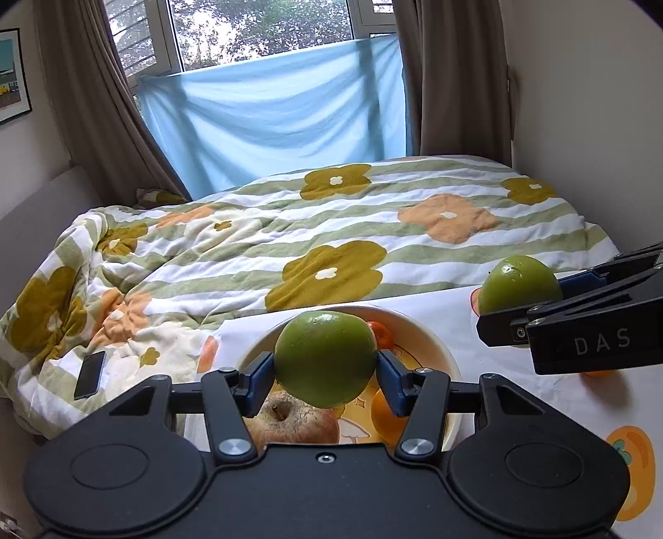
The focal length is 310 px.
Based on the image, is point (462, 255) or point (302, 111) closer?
point (462, 255)

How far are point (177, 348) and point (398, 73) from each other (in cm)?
145.7

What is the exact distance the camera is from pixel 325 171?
117.4 cm

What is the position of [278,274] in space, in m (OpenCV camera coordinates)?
(-0.128, 0.012, 0.743)

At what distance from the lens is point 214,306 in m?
0.680

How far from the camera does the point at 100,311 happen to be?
67.2 centimetres

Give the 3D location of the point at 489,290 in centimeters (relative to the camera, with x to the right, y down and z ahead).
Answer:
(8.6, 1.0, 15.2)

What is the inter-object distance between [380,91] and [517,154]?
2.373 ft

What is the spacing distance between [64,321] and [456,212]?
3.806ft

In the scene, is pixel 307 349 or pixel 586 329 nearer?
pixel 586 329

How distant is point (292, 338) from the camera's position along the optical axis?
131 millimetres

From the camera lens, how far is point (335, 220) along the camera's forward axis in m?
0.891

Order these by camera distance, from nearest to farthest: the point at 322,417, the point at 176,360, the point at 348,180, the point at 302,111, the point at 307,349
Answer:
the point at 307,349, the point at 322,417, the point at 176,360, the point at 348,180, the point at 302,111

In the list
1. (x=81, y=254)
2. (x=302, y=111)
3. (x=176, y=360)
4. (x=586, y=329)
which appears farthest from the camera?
(x=302, y=111)

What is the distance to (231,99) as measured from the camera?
1.255 m

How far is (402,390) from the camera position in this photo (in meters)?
0.101

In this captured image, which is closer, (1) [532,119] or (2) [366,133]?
(1) [532,119]

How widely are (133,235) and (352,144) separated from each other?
1.069 metres

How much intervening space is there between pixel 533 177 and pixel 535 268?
135.5 centimetres

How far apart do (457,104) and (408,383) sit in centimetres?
145.1

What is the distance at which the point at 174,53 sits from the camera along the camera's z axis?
1.074 meters

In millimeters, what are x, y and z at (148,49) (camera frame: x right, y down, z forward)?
(-886, -1106, 1035)

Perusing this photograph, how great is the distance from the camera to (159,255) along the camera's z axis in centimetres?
88.6
